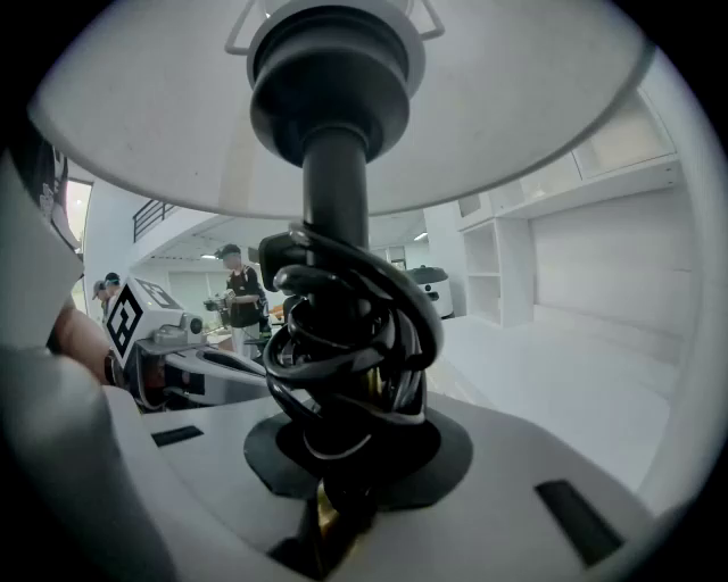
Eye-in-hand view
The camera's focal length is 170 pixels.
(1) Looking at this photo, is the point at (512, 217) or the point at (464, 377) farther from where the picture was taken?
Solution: the point at (512, 217)
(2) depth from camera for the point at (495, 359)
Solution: 0.462 meters
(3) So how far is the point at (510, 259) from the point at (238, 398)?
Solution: 0.933 meters
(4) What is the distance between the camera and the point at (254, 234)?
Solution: 3.006 meters
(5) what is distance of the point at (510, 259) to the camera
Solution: 0.622 meters
